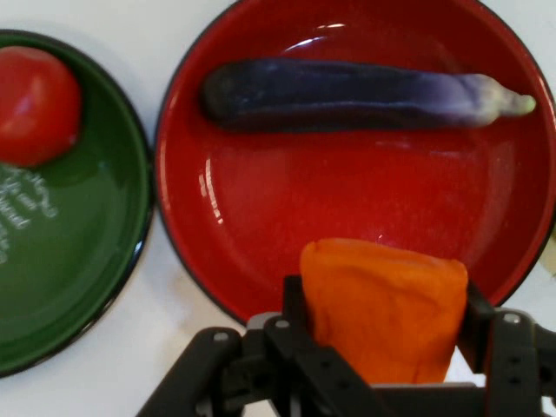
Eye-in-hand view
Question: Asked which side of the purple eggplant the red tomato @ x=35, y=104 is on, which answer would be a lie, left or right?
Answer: right

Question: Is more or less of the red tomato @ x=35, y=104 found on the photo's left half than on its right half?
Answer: more

